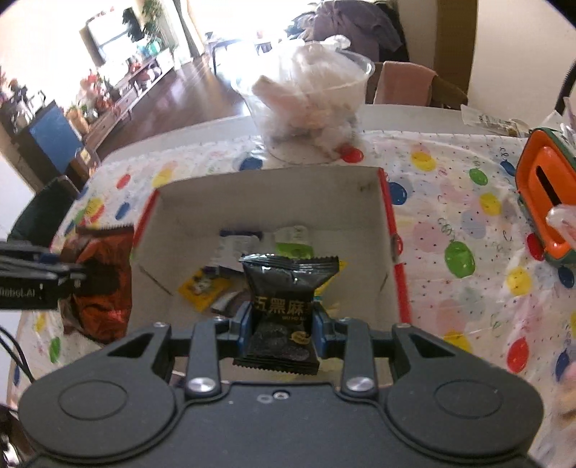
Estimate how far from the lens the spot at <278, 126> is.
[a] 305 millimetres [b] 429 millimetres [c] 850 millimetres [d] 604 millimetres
b

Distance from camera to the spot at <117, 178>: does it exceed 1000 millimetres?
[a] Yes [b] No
b

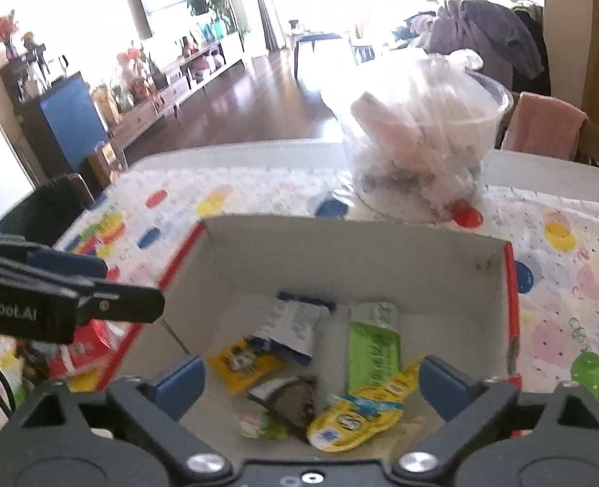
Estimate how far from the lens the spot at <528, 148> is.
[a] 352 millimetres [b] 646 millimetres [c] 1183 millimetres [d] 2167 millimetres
b

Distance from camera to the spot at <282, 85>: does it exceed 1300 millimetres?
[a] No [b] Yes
b

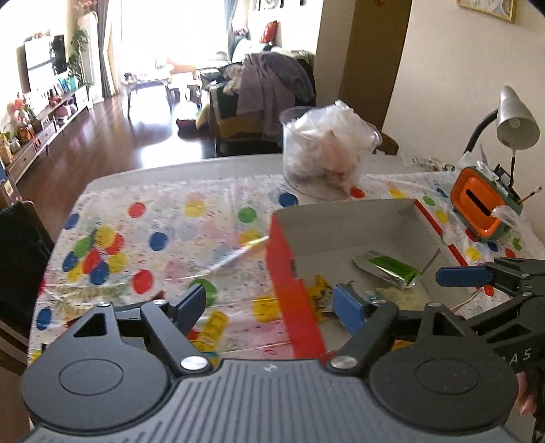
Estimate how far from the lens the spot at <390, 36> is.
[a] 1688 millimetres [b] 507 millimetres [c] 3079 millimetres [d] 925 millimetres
a

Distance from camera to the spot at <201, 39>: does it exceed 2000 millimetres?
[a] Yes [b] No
a

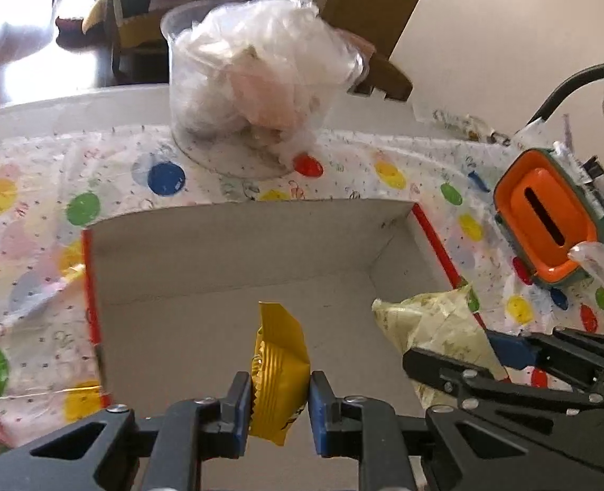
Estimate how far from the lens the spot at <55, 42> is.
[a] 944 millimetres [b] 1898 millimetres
b

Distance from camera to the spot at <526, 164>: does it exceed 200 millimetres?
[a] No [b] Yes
b

